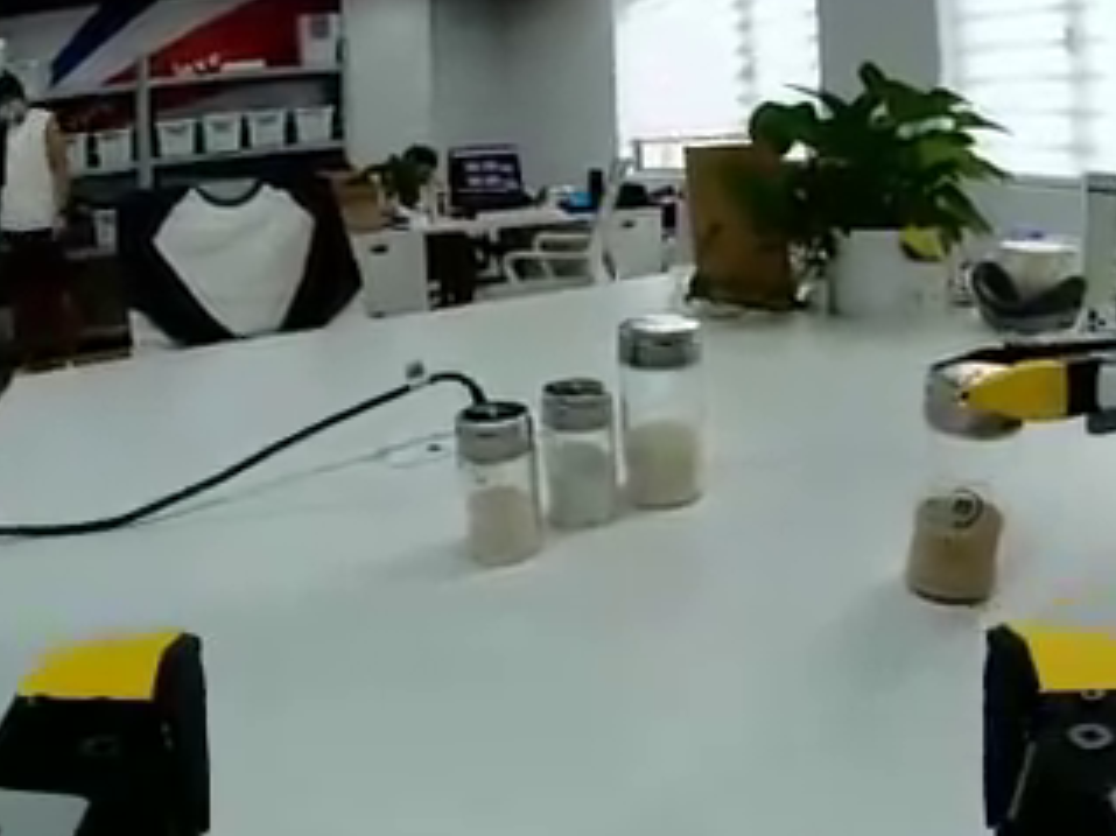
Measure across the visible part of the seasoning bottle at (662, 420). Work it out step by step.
True size: about 12.7 cm
Edge pixels: (662, 316), (662, 505)
Size in pixels = 505 - 316 = 189 px
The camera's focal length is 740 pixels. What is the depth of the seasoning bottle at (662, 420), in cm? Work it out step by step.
Distance from the camera = focal length * true size / size in pixels = 740 * 12.7 / 189 = 49.7 cm
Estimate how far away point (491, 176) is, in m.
3.473
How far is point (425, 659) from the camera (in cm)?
32.6
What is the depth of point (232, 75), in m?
4.374
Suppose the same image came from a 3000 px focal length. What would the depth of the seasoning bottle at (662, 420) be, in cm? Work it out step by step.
Distance from the camera = focal length * true size / size in pixels = 3000 * 12.7 / 189 = 201.6 cm
